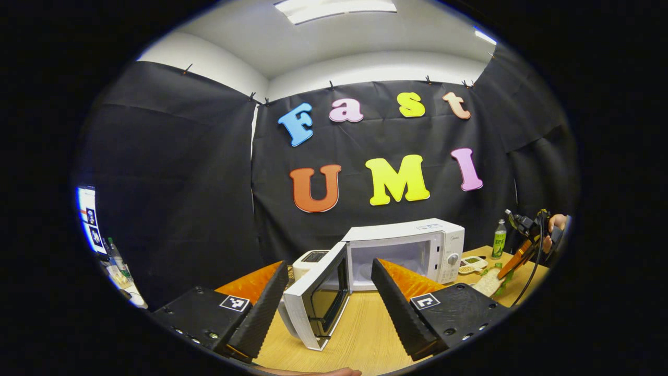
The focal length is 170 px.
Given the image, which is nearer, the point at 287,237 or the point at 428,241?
the point at 428,241

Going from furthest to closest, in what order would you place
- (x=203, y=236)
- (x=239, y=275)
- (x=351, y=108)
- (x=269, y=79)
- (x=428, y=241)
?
(x=269, y=79) > (x=351, y=108) > (x=239, y=275) > (x=203, y=236) > (x=428, y=241)

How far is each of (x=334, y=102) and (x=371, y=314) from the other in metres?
1.27

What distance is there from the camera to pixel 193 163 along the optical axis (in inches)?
26.58

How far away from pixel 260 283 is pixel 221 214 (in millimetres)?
911

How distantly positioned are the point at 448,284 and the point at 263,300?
0.60 m

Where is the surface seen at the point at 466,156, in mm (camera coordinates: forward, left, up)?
(736, -806, 228)

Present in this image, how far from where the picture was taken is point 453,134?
30.37 inches

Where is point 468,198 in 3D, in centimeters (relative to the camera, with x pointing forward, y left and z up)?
(71.0, -78.3, -5.3)

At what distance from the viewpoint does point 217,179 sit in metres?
0.82

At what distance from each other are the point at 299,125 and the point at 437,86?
109.4cm

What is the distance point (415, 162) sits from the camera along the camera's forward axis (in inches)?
32.91

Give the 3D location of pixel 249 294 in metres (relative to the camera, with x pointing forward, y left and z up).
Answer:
(0.083, 0.056, -0.082)

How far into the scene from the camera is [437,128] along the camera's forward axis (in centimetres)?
80.7

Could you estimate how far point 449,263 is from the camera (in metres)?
0.38

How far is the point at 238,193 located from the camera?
0.93 meters

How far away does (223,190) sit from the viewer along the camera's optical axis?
84.5cm

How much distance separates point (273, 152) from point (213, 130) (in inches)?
18.07

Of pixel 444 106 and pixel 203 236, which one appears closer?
pixel 203 236

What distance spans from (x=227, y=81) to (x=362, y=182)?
178.0cm

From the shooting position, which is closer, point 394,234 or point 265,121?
point 394,234

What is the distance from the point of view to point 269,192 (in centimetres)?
101.2

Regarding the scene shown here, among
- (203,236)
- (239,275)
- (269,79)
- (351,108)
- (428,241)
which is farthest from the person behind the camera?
(269,79)
